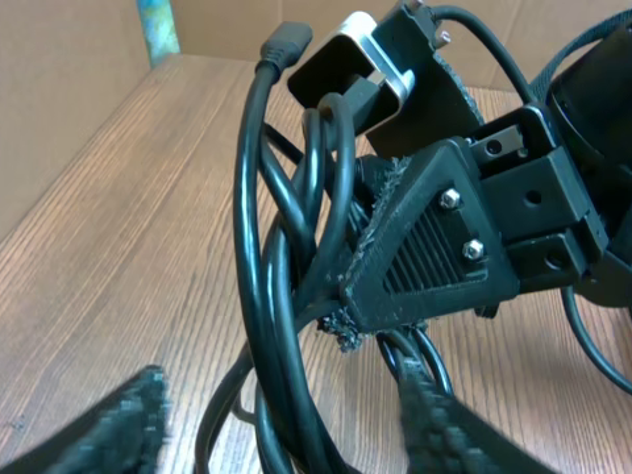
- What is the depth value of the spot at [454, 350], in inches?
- Somewhere near 17.7 inches.
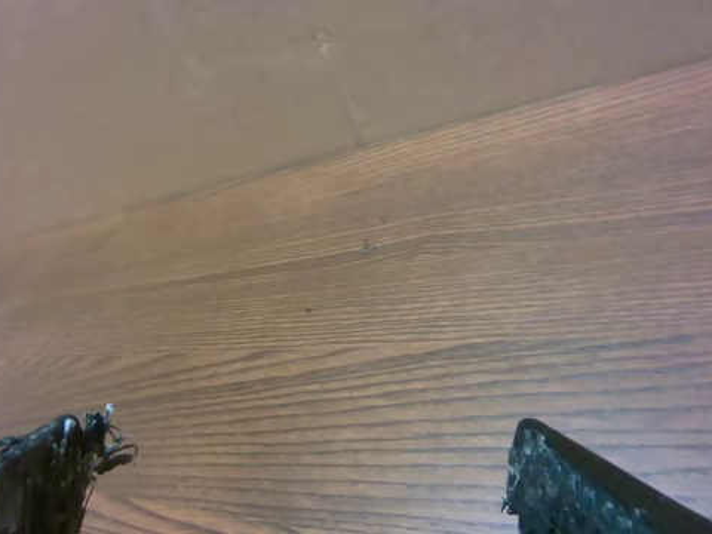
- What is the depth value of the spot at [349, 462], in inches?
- Somewhere near 11.3 inches.
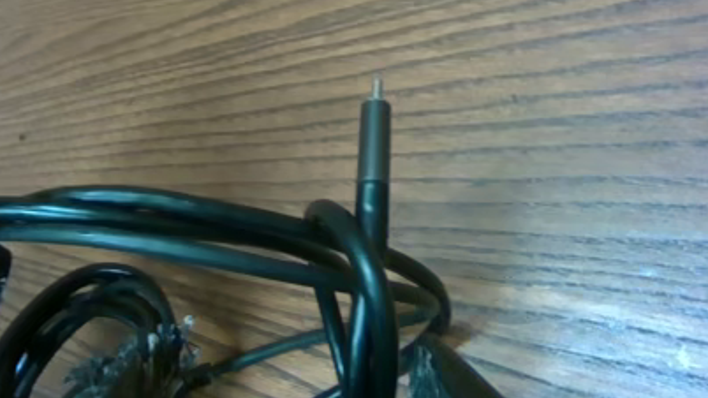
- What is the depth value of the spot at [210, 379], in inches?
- Somewhere near 7.8 inches.
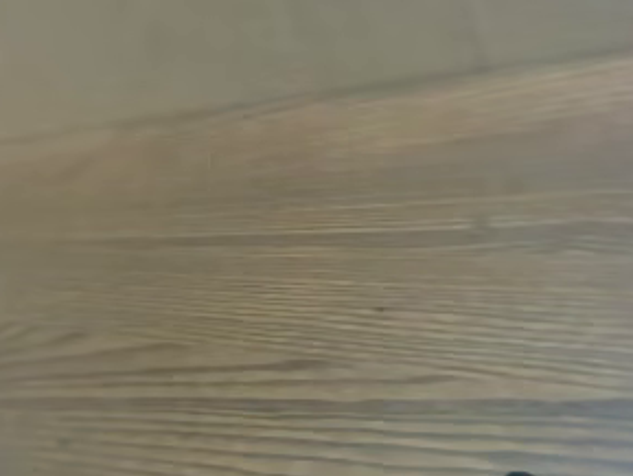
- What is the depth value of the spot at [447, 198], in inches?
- Somewhere near 17.0 inches.
